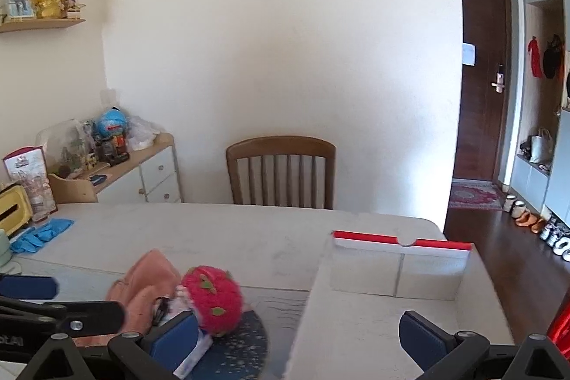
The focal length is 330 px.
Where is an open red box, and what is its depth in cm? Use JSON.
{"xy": [389, 320], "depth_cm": 43.7}
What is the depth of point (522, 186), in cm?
242.1
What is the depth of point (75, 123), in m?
1.058
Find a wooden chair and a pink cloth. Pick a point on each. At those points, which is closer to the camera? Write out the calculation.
Wooden chair: pixel (281, 173), depth ≈ 135.6 cm
Pink cloth: pixel (146, 282), depth ≈ 42.3 cm
Comparison: 42.3 < 135.6
Answer: pink cloth
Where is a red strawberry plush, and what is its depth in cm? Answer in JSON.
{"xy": [213, 299], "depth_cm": 38.1}
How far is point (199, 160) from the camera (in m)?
1.440
